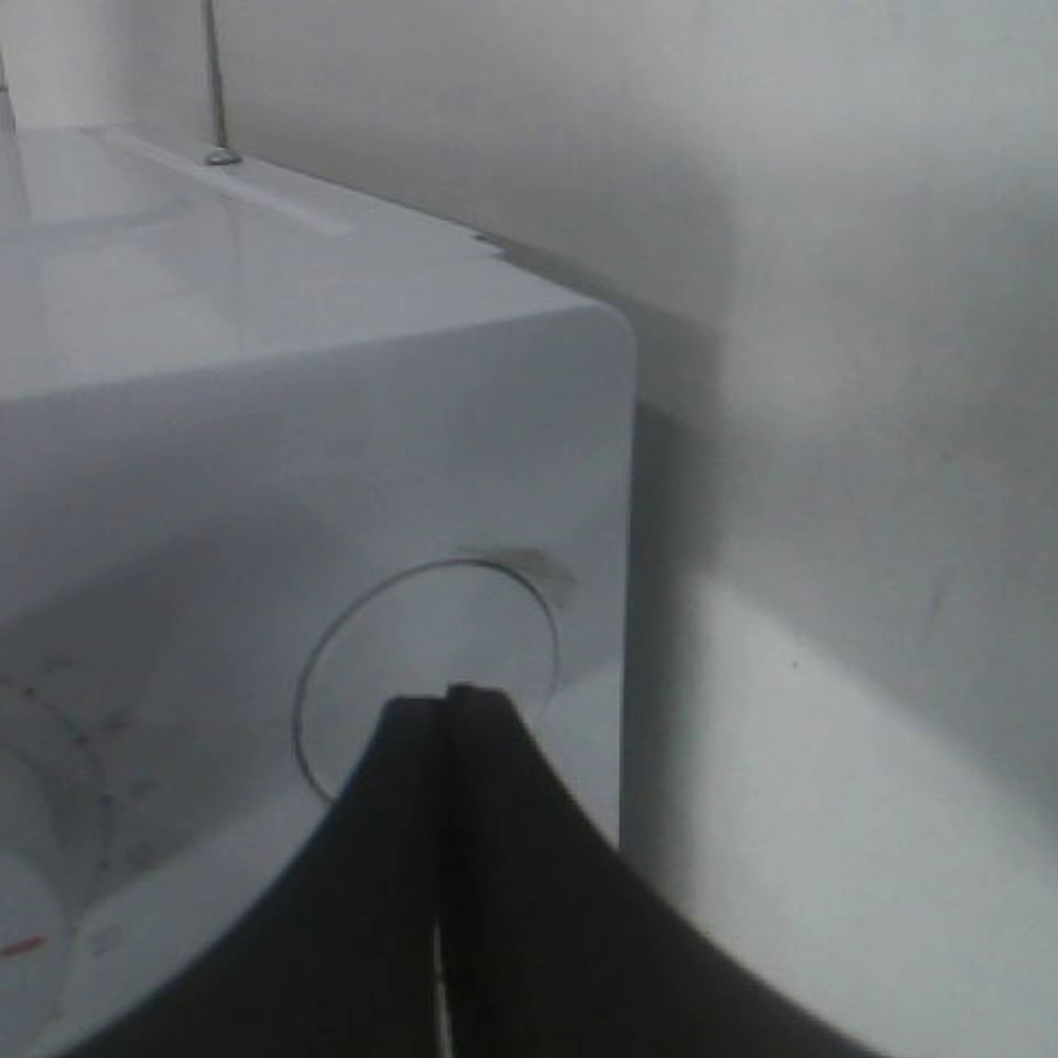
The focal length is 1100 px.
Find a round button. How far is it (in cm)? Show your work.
Location: (437, 627)
Edge pixels: (296, 715), (547, 611)
Size in pixels = sqrt((547 - 296)**2 + (715 - 611)**2) = 272 px
Actual size ~ 3.3 cm
Depth = focal length * actual size / size in pixels = 1100 * 3.3 / 272 = 13.3 cm
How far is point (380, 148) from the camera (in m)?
0.232
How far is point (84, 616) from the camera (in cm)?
11.0
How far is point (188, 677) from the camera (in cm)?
11.7
